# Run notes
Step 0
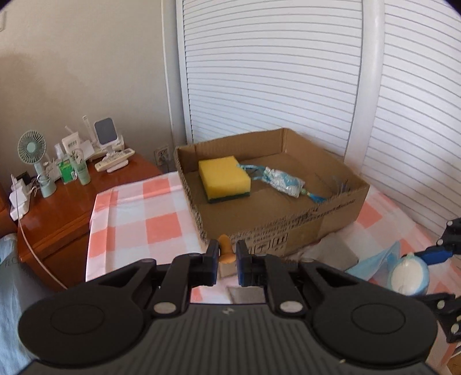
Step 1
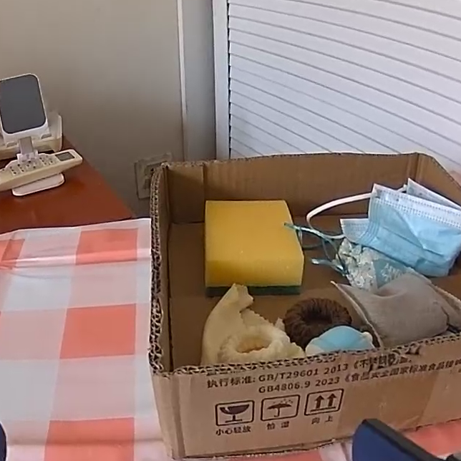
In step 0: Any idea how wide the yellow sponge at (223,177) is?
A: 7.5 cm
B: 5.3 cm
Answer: A
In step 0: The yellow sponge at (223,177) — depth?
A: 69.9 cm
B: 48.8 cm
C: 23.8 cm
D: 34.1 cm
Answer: D
